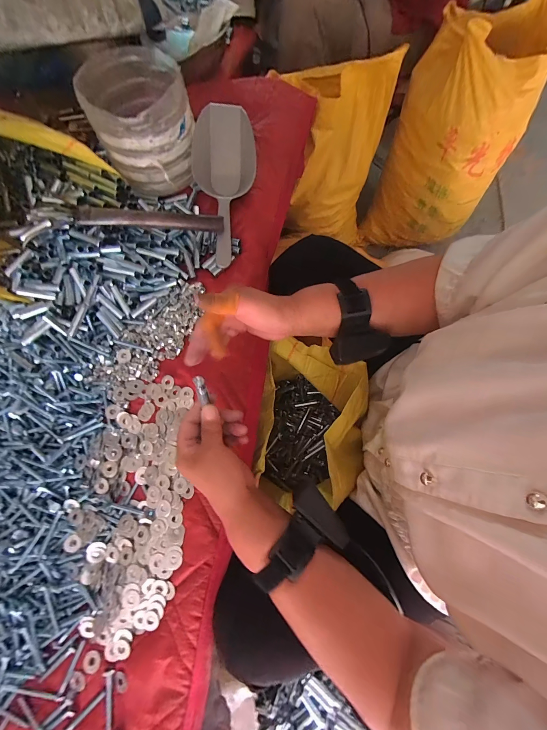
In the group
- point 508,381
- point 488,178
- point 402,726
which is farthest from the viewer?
point 488,178

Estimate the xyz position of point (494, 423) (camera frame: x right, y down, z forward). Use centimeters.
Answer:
(15.9, 4.2, 21.3)

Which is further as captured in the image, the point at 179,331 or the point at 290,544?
the point at 179,331

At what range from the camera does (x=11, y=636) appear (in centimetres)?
36.7

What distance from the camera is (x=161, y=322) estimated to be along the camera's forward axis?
18.78 inches

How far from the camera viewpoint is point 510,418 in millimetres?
204

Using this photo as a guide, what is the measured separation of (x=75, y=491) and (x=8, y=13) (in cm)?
70.2

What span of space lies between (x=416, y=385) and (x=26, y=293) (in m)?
0.528

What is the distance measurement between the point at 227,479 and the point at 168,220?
39.3 cm

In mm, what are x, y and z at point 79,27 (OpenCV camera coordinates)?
(-308, -536, 470)

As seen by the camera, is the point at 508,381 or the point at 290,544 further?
the point at 290,544

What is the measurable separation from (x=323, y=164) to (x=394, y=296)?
1.843 ft

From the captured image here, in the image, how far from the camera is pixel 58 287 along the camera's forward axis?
43.8cm

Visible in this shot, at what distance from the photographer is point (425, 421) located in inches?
10.39

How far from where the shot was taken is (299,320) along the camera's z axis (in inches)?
13.54

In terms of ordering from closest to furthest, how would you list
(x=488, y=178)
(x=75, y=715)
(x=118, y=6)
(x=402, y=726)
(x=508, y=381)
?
(x=508, y=381) → (x=402, y=726) → (x=75, y=715) → (x=118, y=6) → (x=488, y=178)

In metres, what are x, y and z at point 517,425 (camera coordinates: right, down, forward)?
(0.165, 0.041, 0.200)

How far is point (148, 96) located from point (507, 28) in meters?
0.744

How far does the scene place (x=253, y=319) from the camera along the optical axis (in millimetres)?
333

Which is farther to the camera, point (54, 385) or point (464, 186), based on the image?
point (464, 186)

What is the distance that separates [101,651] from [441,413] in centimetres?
48.1

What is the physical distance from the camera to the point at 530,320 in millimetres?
204

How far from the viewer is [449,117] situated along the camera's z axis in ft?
2.032
